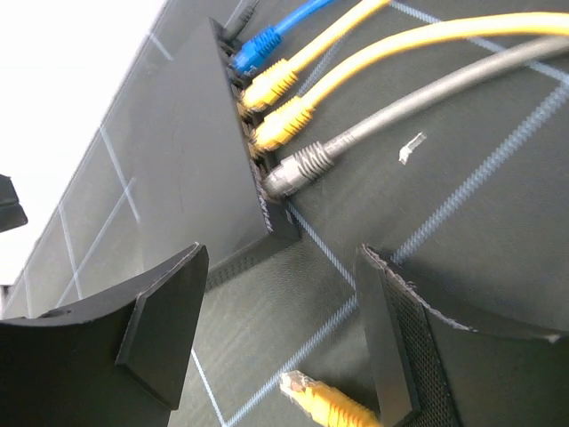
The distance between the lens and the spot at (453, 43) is 147 mm.
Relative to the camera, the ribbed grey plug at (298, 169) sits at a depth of 172 mm.
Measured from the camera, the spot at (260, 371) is 177 mm away.
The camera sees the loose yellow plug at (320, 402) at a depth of 140 mm.
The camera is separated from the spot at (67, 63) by 357 mm.
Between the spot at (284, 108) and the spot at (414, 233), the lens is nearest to the spot at (414, 233).
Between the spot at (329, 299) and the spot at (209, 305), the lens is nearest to the spot at (329, 299).
